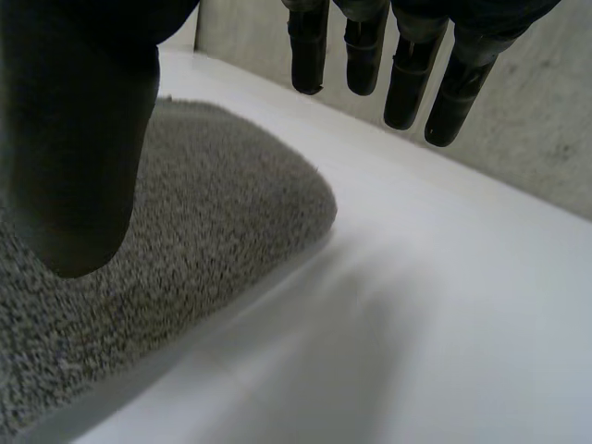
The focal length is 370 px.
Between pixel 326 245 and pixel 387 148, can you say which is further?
pixel 387 148

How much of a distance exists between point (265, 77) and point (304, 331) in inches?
26.72

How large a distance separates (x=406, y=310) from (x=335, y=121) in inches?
17.04

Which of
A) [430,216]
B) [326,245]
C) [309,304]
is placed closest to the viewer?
[309,304]

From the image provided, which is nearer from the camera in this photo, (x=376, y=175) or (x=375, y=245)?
(x=375, y=245)

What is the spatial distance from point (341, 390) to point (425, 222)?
235 mm

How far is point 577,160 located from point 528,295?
0.988 ft

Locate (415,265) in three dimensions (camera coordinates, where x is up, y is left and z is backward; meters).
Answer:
(-0.040, -0.105, -0.311)

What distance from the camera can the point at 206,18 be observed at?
2.748 feet

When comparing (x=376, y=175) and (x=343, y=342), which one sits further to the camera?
(x=376, y=175)

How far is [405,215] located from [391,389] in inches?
8.43

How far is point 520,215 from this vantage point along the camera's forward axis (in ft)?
1.518

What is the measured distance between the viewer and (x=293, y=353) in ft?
0.672

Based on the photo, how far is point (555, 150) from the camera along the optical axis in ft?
1.673

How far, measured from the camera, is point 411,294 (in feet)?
0.909

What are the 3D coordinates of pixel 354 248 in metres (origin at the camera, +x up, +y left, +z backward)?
(-0.025, -0.052, -0.309)

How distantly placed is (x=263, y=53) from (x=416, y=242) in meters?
0.597

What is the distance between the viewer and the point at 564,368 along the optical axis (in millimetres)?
249

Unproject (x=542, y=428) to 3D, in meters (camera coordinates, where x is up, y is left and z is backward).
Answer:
(-0.118, -0.141, -0.204)

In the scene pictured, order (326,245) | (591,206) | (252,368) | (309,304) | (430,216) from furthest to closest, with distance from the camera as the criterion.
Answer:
(591,206)
(430,216)
(326,245)
(309,304)
(252,368)

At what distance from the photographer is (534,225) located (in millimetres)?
447

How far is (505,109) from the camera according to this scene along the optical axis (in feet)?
1.751

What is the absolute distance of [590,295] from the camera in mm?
340
